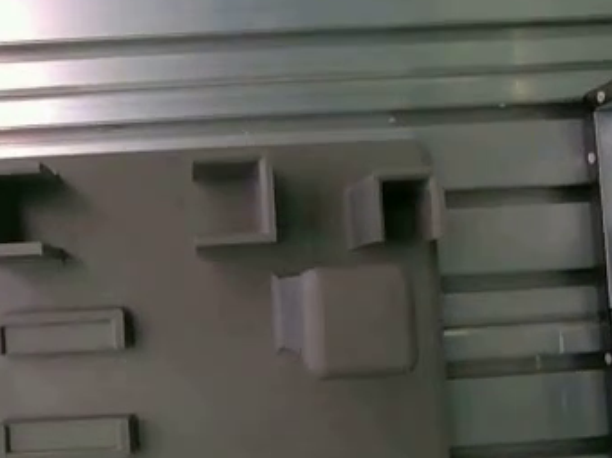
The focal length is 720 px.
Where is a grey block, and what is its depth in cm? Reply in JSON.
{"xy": [343, 316], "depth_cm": 18.4}
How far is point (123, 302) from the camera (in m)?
0.32
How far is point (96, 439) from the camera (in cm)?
30.9
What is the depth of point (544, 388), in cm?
33.2
